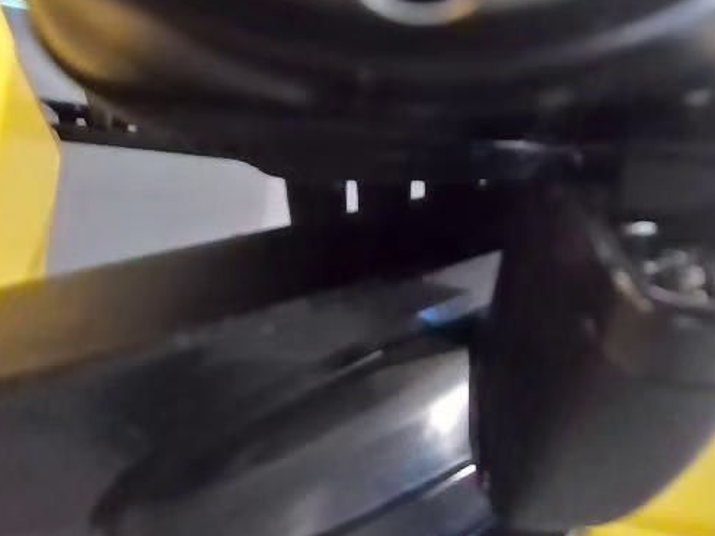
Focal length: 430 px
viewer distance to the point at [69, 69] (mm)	58
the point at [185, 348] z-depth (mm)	69
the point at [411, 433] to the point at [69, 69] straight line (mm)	78
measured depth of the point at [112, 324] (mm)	71
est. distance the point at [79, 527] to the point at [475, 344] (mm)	71
